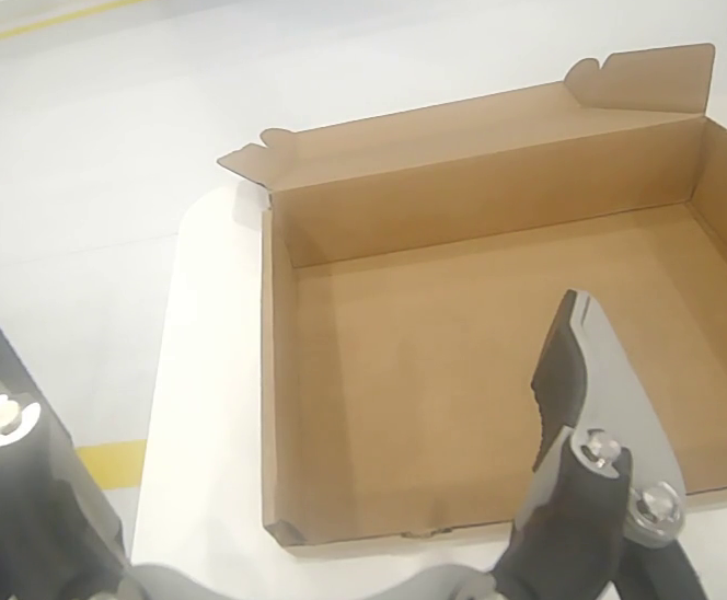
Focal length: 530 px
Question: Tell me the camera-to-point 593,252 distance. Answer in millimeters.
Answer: 390

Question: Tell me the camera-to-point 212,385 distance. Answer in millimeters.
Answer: 360

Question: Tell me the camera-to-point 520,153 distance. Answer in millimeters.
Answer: 372

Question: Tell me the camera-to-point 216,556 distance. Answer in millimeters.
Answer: 297

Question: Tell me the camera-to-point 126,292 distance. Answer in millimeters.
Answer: 1446

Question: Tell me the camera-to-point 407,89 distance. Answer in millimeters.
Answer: 1823

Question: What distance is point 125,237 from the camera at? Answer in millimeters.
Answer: 1580

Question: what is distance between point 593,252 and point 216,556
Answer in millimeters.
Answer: 322

